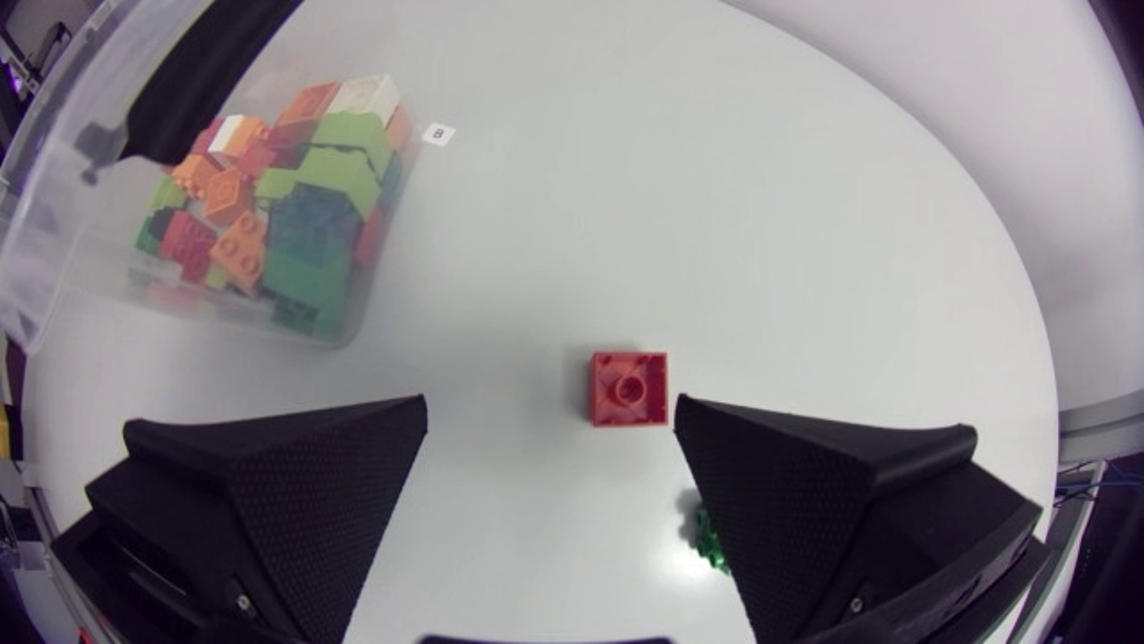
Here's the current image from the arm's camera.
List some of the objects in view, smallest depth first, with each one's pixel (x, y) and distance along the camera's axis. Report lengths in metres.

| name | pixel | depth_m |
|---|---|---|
| green plastic toy piece | [708, 544] | 0.157 |
| light green toy brick | [351, 174] | 0.158 |
| red toy brick | [626, 389] | 0.169 |
| red toy brick | [365, 249] | 0.188 |
| orange toy brick | [399, 127] | 0.198 |

